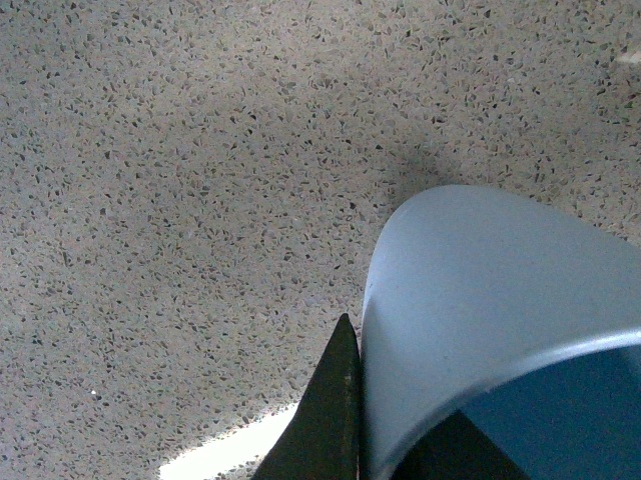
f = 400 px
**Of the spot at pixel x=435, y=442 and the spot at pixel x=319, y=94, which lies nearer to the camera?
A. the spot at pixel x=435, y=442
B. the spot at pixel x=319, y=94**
A. the spot at pixel x=435, y=442

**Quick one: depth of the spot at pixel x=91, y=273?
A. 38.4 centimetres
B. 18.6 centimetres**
B. 18.6 centimetres

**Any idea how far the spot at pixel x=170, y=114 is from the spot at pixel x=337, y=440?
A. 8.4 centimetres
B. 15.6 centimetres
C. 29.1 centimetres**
B. 15.6 centimetres

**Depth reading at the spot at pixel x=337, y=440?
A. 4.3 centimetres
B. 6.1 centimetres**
B. 6.1 centimetres

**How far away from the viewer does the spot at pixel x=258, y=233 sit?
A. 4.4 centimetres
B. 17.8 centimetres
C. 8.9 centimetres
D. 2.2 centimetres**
B. 17.8 centimetres

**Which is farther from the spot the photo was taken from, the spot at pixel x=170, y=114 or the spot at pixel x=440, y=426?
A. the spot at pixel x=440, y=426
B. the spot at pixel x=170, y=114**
B. the spot at pixel x=170, y=114

